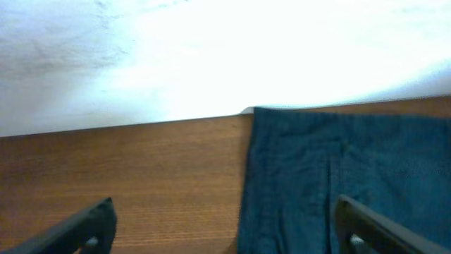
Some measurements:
**Is the navy cloth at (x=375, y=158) at a distance of less than 50 cm from the tips of the gripper fingers? Answer yes or no.**
yes

